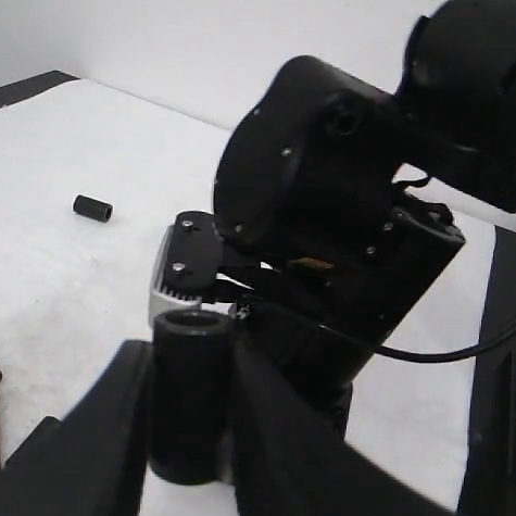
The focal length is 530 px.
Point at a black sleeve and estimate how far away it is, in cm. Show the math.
Location: (190, 407)
Opposite edges: (183, 485), (196, 308)
Size in pixels = √((196 - 183)² + (485 - 308)²) = 177 px
Actual size ≈ 3.5 cm
Depth = focal length × actual size / size in pixels = 530 × 3.5 / 177 = 10.5 cm
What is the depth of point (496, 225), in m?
0.61
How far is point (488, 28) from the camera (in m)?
0.17
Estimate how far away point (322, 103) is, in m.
0.18
